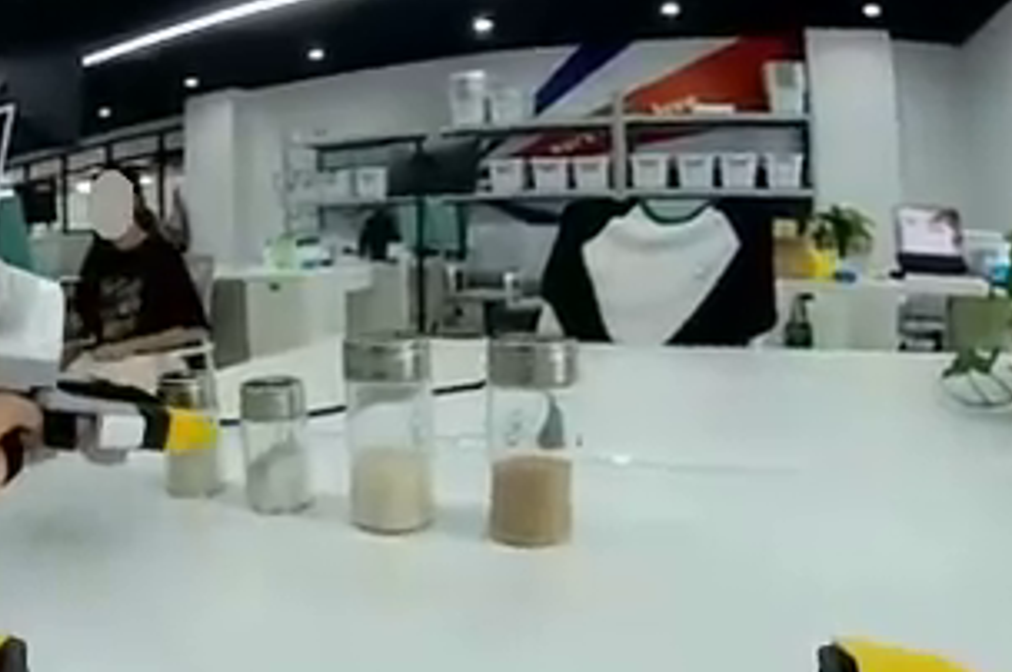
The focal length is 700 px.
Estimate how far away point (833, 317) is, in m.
2.813
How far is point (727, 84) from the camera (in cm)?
469.0
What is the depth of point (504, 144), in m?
5.418
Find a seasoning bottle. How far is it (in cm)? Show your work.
Location: (530, 367)
Endpoints: (491, 442), (574, 442)
Size in pixels = 574 − 491 = 83 px
True size ≈ 4.9 cm
Distance from the camera = focal length × true size / size in pixels = 700 × 4.9 / 83 = 41.3 cm
